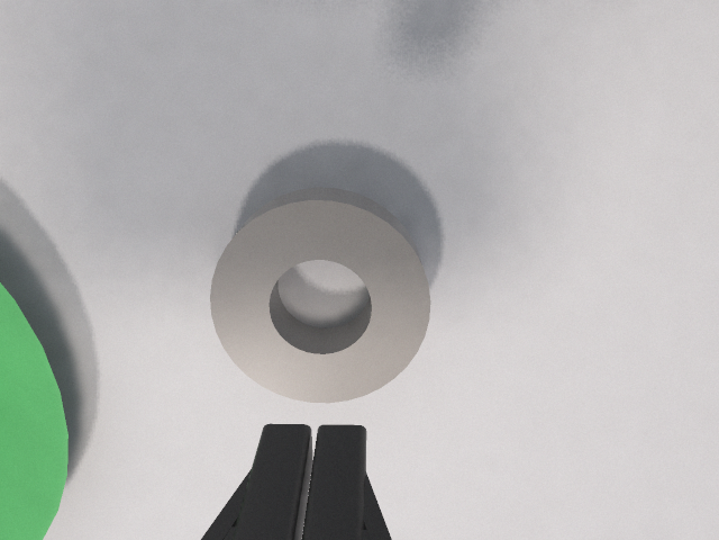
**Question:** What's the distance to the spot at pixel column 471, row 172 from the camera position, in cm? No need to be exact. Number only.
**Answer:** 18

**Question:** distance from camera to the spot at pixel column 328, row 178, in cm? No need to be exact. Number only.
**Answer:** 18

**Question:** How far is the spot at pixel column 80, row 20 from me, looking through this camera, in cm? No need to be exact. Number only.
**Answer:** 16

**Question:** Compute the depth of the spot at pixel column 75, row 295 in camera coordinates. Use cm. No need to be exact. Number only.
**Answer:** 19

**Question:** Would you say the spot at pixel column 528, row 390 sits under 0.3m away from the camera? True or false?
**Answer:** true

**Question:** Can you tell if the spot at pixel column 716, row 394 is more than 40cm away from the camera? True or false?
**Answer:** false

